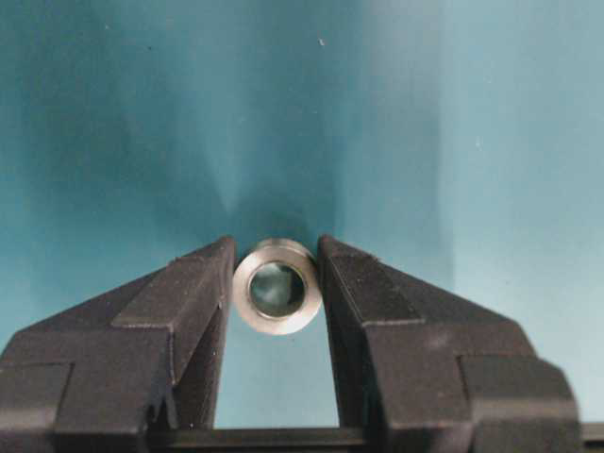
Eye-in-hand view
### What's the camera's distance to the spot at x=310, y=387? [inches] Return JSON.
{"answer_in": 6.7}

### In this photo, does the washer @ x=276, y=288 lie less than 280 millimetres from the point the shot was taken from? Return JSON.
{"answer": true}

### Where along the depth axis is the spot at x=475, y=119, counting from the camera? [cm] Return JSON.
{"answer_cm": 15.7}

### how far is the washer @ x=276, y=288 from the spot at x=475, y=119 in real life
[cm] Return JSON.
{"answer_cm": 6.8}

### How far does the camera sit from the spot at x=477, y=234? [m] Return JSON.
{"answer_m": 0.162}

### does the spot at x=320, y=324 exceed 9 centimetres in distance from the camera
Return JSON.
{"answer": true}

